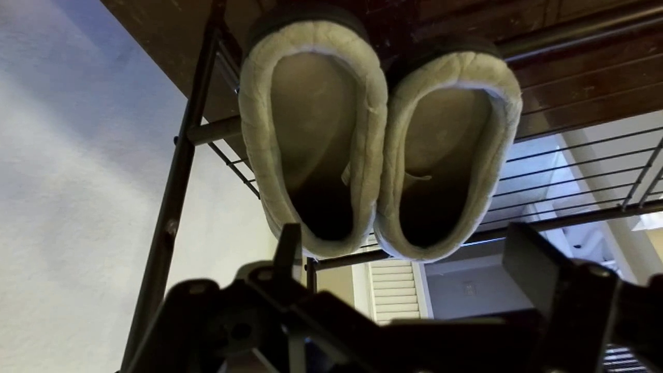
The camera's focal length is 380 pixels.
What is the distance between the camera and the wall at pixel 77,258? About 556 mm.
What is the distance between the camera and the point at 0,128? About 487 mm.
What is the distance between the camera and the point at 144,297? About 237 mm.
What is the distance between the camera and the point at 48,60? About 571 mm.
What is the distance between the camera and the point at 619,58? About 428 mm.
